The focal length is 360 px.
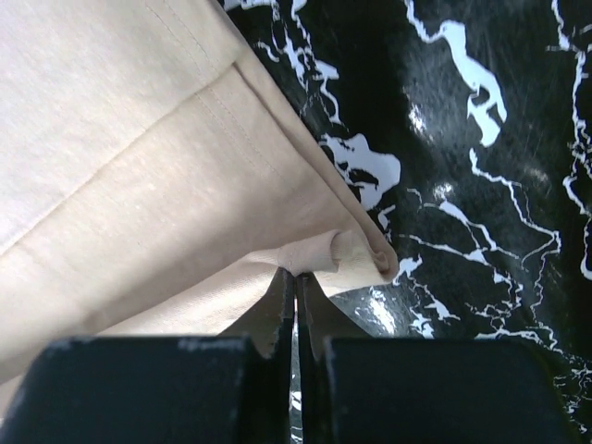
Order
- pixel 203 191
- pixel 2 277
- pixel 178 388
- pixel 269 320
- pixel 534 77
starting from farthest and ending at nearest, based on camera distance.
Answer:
pixel 2 277
pixel 203 191
pixel 534 77
pixel 269 320
pixel 178 388

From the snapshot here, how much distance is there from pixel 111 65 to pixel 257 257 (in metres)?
0.10

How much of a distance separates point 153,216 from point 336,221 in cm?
9.3

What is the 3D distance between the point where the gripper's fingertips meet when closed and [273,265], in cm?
1.0

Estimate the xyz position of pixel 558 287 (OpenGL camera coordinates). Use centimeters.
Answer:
(13.6, -3.2, -18.9)

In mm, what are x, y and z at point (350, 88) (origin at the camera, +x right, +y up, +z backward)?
(20, 55, -144)

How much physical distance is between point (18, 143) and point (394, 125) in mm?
180

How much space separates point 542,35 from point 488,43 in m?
0.02

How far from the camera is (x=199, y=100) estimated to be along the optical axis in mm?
150

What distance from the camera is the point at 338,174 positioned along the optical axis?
0.17m

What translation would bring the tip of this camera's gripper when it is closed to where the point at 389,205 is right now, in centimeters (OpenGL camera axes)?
(4.5, 2.9, -2.4)

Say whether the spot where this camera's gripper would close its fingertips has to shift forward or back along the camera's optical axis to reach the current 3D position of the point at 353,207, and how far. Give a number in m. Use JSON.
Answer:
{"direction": "forward", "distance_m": 0.023}

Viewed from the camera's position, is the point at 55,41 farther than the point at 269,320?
Yes

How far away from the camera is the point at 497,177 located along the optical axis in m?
0.16

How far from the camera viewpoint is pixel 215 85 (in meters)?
0.15

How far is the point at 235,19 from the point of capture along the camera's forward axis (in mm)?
135

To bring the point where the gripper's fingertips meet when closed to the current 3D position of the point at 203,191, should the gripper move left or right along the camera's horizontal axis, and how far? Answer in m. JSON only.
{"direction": "left", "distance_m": 0.044}

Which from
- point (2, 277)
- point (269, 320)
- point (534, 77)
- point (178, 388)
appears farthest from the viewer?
point (2, 277)

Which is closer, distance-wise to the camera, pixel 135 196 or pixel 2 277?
pixel 135 196

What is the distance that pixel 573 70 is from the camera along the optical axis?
0.430 feet

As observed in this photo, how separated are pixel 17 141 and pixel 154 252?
3.33 inches

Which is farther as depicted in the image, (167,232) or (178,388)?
(167,232)

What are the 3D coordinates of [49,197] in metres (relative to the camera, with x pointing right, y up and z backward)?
(-0.134, 0.015, -0.192)

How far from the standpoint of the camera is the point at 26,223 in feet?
0.67

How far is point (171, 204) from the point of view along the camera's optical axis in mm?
179

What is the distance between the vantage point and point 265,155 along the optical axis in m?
0.16

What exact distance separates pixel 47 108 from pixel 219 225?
0.307 feet
